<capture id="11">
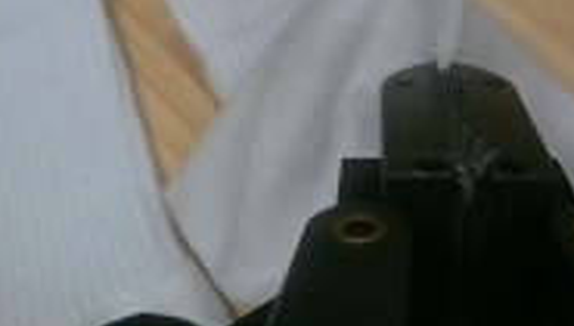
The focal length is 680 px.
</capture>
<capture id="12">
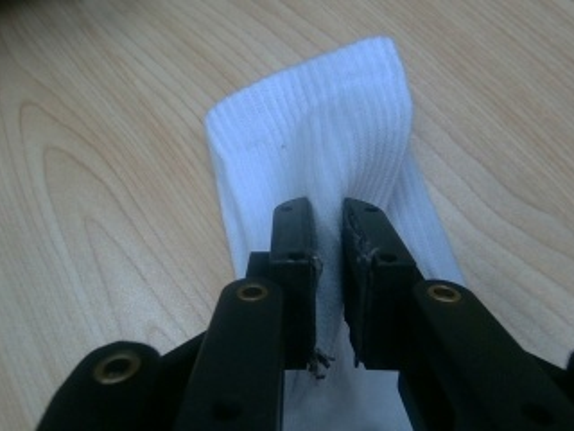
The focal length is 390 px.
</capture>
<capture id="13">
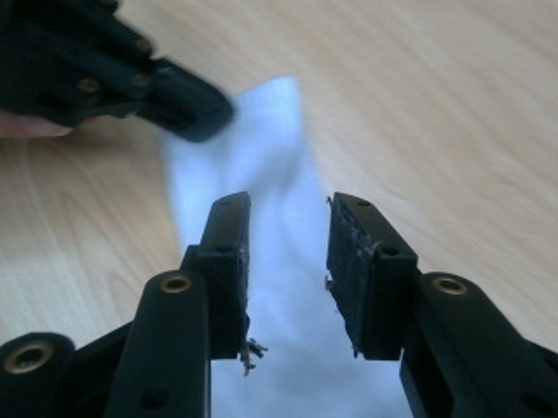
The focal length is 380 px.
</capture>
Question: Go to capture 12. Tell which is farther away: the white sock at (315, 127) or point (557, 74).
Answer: Point (557, 74).

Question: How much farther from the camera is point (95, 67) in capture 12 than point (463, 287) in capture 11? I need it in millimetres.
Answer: 91 millimetres.

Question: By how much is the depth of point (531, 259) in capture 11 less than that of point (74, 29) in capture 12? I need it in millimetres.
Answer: 106 millimetres.

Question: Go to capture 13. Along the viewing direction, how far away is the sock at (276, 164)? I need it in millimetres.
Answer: 178 millimetres.

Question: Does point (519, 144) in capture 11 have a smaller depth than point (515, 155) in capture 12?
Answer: Yes.

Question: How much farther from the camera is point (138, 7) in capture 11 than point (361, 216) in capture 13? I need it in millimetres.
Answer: 105 millimetres.

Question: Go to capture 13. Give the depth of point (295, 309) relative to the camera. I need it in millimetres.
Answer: 158 millimetres.

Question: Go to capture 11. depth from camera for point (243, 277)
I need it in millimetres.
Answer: 153 millimetres.

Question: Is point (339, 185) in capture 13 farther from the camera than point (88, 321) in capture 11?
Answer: Yes.

